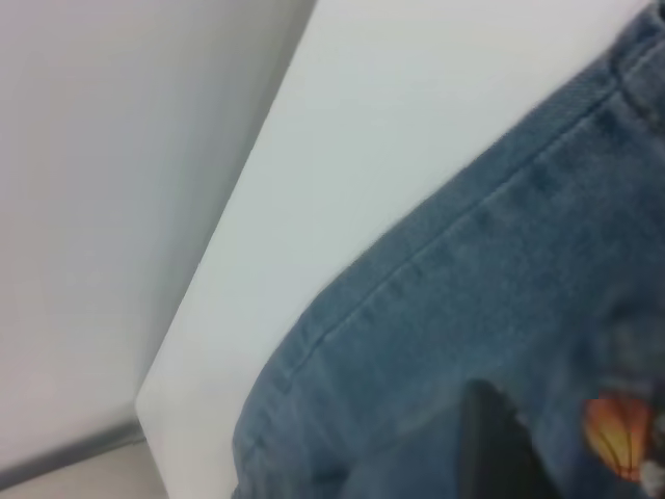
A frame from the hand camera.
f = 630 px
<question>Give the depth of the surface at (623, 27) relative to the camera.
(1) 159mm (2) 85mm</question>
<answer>1</answer>
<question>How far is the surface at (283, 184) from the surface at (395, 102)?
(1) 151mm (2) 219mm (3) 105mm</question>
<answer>3</answer>
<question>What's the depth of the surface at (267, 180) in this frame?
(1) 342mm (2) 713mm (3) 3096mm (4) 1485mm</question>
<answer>1</answer>
